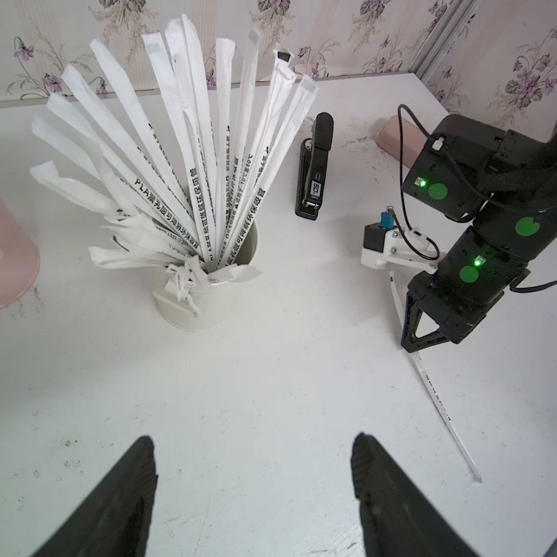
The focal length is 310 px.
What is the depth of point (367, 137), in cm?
56.8
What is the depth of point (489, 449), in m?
0.364
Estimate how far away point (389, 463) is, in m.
0.082
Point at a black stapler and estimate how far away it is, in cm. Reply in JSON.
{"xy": [315, 147], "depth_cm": 44.4}
